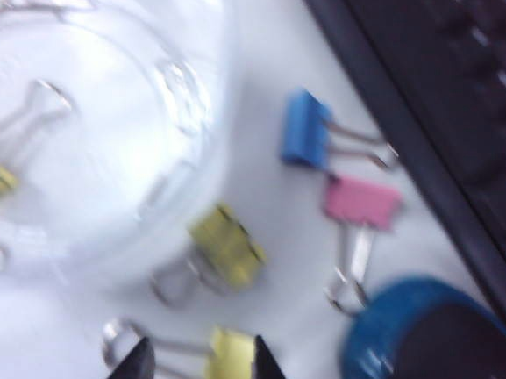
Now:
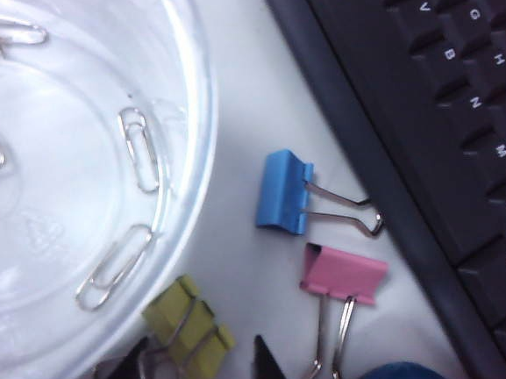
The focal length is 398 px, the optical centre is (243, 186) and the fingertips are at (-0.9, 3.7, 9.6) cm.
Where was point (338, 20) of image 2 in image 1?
out of view
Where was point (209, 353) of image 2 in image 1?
[245, 262]
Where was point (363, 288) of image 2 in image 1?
[380, 214]
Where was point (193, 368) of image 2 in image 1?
[232, 273]
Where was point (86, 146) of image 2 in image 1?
[132, 94]
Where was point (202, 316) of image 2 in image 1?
[239, 234]
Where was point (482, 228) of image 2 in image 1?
[488, 152]
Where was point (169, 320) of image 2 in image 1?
[212, 236]
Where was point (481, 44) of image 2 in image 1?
out of view
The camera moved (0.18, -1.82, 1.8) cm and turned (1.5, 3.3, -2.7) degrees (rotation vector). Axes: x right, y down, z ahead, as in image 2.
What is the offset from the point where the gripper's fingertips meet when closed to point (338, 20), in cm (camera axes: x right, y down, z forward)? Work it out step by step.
Same point in image 1: out of view, so can't triangulate
Depth ~ 13.6 cm
Right of the camera = (x - centre x) * depth / focal length = (338 - 243) * 13.6 / 398 = 3.2 cm
Down from the camera = (y - centre y) * depth / focal length = (20 - 186) * 13.6 / 398 = -5.7 cm
Offset = (right, down, depth) - fingertips = (3.2, -5.7, 13.6) - (-0.9, 3.7, 9.6) = (4.1, -9.4, 4.0) cm
Would the fingertips close on that exact spot? no
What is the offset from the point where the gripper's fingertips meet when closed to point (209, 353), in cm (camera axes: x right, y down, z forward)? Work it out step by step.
Same point in image 1: (245, 262)
Lens distortion: small
Corrected for the turn = (245, 262) rotated by (-1.5, -3.3, 2.7) degrees = (218, 272)
Shift in y = 272 - 353 = -81 px
Pixels from centre = 272 - 186 = 86 px
Depth = (focal length * move down - pixels from centre * move ahead) / shift = (398 * (-1.82) - 86 * 1.8) / (-81) = (-724.36 - 154.8) / (-81) = -879.16 / (-81) = 10.9 cm
Right of the camera = (x - centre x) * depth / focal length = (209 - 243) * 10.9 / 398 = -0.9 cm
Down from the camera = (y - centre y) * depth / focal length = (353 - 186) * 10.9 / 398 = 4.6 cm
Offset = (right, down, depth) - fingertips = (-0.9, 4.6, 10.9) - (-0.9, 3.7, 9.6) = (0.0, 0.9, 1.3) cm
Would the fingertips close on that exact spot? maybe
